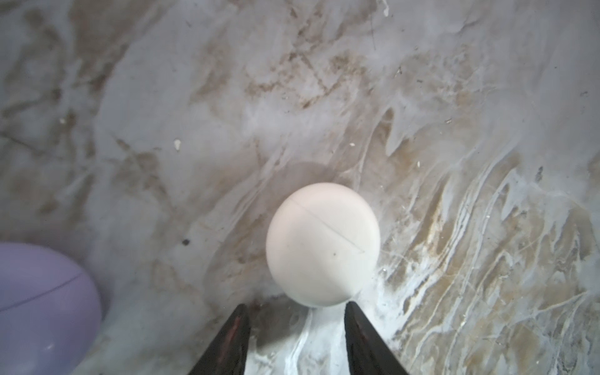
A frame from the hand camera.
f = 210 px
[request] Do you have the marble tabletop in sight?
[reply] Yes.
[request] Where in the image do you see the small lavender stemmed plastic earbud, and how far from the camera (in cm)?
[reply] No small lavender stemmed plastic earbud in view, so I can't say.
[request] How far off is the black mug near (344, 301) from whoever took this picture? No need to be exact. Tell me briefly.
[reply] I don't see any black mug in this image.
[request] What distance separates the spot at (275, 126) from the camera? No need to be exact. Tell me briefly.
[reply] 9 cm or so.
